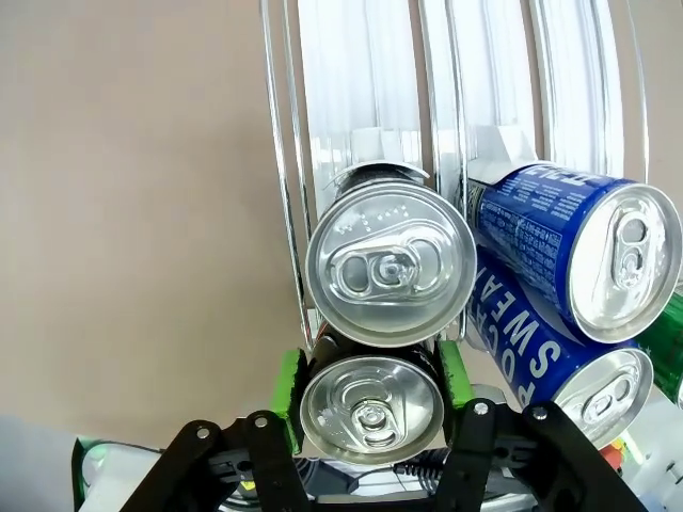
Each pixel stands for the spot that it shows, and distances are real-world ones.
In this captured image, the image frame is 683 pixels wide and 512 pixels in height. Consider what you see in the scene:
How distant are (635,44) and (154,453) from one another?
0.718m

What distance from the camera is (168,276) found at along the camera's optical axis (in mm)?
253

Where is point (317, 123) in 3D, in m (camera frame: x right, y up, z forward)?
(-0.014, 0.079, 0.213)

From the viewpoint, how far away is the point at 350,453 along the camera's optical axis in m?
0.131

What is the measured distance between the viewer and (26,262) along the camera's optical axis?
0.253m

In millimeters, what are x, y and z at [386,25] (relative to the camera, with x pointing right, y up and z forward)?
(26, 137, 195)

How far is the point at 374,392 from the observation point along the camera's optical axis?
125 millimetres

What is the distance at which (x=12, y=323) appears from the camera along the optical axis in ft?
0.895

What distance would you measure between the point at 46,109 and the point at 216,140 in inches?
5.96

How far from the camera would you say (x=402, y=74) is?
204mm

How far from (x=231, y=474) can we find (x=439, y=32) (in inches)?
9.32

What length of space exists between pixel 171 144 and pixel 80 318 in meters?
0.167

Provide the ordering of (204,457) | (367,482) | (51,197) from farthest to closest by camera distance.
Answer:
(367,482), (51,197), (204,457)

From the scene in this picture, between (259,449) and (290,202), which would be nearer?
(259,449)

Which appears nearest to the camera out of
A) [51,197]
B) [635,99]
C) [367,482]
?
[635,99]

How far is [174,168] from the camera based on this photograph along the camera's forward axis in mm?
230

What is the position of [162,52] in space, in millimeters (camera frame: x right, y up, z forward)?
(-116, 135, 206)

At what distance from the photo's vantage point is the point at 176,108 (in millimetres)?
218

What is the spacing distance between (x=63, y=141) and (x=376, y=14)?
9.21 inches

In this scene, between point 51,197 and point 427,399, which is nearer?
point 427,399

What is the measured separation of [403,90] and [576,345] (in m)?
0.164

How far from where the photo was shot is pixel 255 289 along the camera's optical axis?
254 millimetres

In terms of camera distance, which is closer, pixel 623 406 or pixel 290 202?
pixel 623 406
